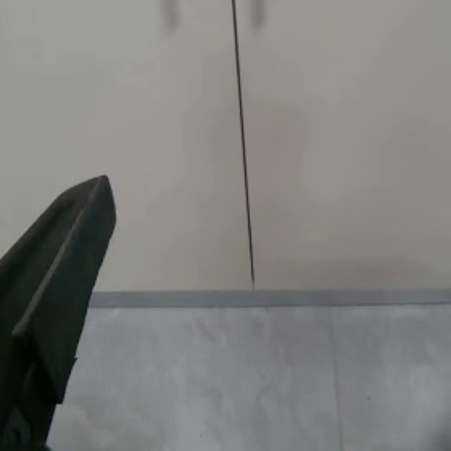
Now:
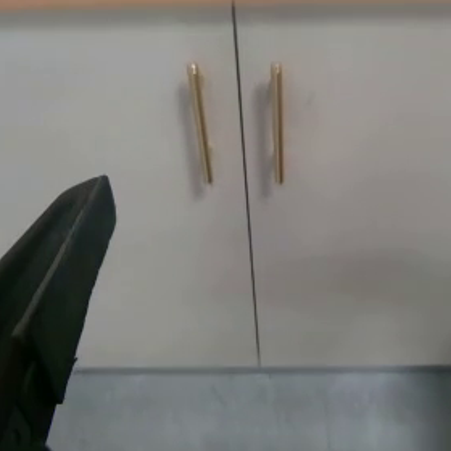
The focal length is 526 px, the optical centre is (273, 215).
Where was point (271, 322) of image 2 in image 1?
[267, 227]
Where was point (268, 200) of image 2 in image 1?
[261, 32]
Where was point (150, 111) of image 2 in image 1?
out of view
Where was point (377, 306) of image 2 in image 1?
[396, 204]
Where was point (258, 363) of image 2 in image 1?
[253, 285]
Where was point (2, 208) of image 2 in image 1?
out of view
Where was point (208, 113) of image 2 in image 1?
out of view
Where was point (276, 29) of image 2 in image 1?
out of view
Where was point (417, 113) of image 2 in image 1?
out of view
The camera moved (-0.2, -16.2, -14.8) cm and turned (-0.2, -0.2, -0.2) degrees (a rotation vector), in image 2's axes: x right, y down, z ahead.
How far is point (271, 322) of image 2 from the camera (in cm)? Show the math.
Same point in image 1: (267, 227)
Lens distortion: small
Without the rotation = (267, 227) rotated by (0.2, 0.2, 0.2) degrees = (269, 225)
Parallax in y = 225 - 322 = -97 px
Pixels from centre = 225 - 215 = 10 px
Depth = (focal length * move down - pixels from centre * move ahead) / parallax = (526 * (-16.2) - 10 * (-14.8)) / (-97) = (-8521.2 - (-148)) / (-97) = -8373.2 / (-97) = 86.3 cm
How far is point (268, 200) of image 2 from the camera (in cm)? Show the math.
Same point in image 1: (261, 32)
Lens distortion: small
Without the rotation = (261, 32) rotated by (0.2, 0.2, 0.2) degrees = (263, 30)
Parallax in y = 30 - 200 = -170 px
Pixels from centre = 30 - 215 = -185 px
Depth = (focal length * move down - pixels from centre * move ahead) / parallax = (526 * (-16.2) - (-185) * (-14.8)) / (-170) = (-8521.2 - 2738) / (-170) = -11259.2 / (-170) = 66.2 cm
